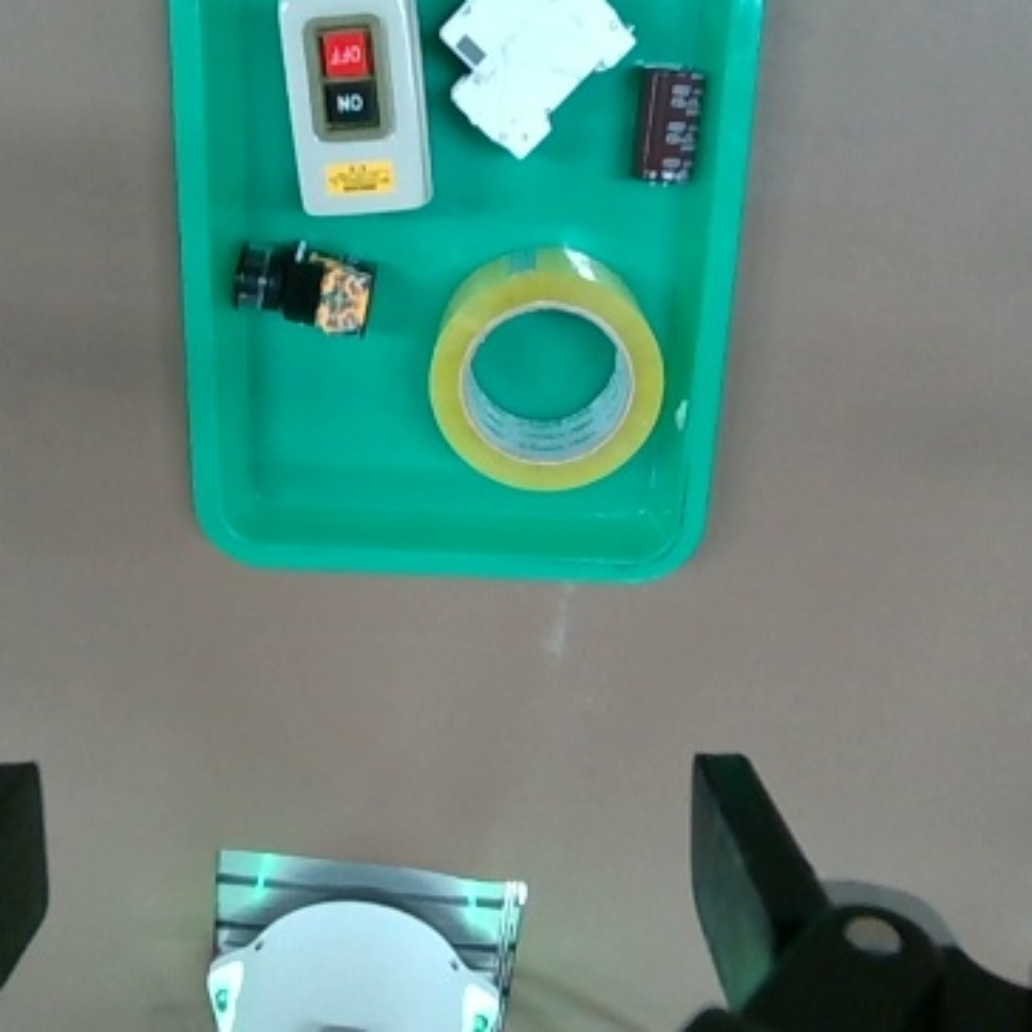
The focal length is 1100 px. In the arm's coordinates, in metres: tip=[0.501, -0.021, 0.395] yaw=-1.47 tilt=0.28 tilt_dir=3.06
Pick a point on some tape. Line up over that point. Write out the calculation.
Tape: at (548, 367)
Where the gripper would land: (460, 202)
Offset right in the image ≈ 0.045 m
Offset up in the image ≈ -0.086 m
Image right, in the arm's axes = (cos(yaw), sin(yaw)) = (cos(-1.47), sin(-1.47)) = (0.101, -0.995)
Image up, in the arm's axes = (-sin(yaw), cos(yaw)) = (0.995, 0.101)
Move = offset right × image right + offset up × image up = 0.045 × (0.101, -0.995) + (-0.086) × (0.995, 0.101) = (-0.081, -0.053) m
New position = tip + move = (0.501, -0.021) + (-0.081, -0.053) = (0.420, -0.074) m
Length of the move = √((-0.081)² + (-0.053)²) = 0.097 m
Lined up before the move (within 0.02 m)? 0.097 ≥ 0.02, so no
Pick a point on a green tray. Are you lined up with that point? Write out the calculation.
Green tray: at (219, 239)
Where the gripper would land: (460, 202)
Offset right in the image ≈ -0.115 m
Offset up in the image ≈ -0.012 m
Image right, in the arm's axes = (cos(yaw), sin(yaw)) = (cos(-1.47), sin(-1.47)) = (0.101, -0.995)
Image up, in the arm's axes = (-sin(yaw), cos(yaw)) = (0.995, 0.101)
Move = offset right × image right + offset up × image up = -0.115 × (0.101, -0.995) + (-0.012) × (0.995, 0.101) = (-0.024, 0.113) m
New position = tip + move = (0.501, -0.021) + (-0.024, 0.113) = (0.477, 0.092) m
Length of the move = √((-0.024)² + 0.113²) = 0.116 m
Lined up (within 0.02 m)? 0.116 ≥ 0.02, so no
